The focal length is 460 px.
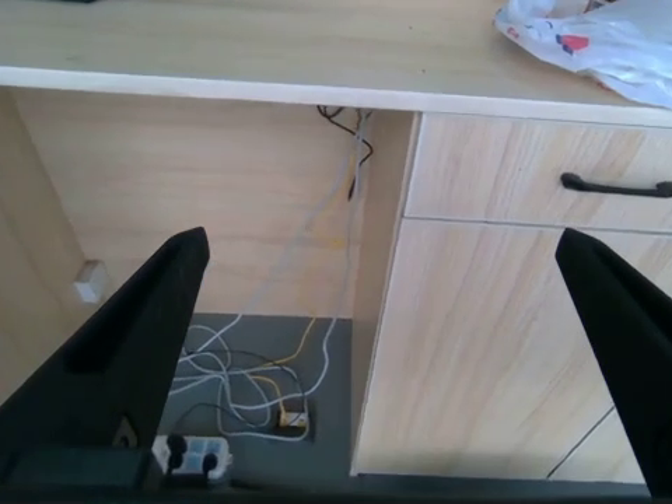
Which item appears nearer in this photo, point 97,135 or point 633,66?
point 633,66

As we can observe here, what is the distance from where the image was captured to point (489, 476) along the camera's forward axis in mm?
1044

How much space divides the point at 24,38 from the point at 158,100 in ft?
1.564

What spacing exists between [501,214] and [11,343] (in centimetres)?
104.5

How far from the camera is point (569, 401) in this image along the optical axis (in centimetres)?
81.0

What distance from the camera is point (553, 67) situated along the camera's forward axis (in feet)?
1.587

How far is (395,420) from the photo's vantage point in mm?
865

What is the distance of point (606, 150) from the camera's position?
465 mm

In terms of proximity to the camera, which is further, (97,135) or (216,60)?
(97,135)

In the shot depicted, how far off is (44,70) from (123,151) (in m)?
0.634

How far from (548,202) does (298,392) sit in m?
0.897

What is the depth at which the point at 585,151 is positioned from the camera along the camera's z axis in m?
0.467

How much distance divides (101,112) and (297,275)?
0.599m

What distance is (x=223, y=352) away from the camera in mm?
1302

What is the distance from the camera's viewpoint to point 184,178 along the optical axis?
1076 millimetres

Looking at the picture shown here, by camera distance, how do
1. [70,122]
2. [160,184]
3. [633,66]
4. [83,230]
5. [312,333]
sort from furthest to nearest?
[312,333]
[83,230]
[160,184]
[70,122]
[633,66]

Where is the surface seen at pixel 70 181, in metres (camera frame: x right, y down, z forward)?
(-0.601, -0.160, 1.084)

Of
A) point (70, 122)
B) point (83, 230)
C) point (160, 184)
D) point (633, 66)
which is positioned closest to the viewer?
point (633, 66)

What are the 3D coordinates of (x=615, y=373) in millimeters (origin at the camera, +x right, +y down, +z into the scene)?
(64, 28, 102)

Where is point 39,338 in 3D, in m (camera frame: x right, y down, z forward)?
(-0.691, 0.203, 1.111)

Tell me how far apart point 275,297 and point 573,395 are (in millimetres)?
819

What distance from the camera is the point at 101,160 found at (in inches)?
41.16
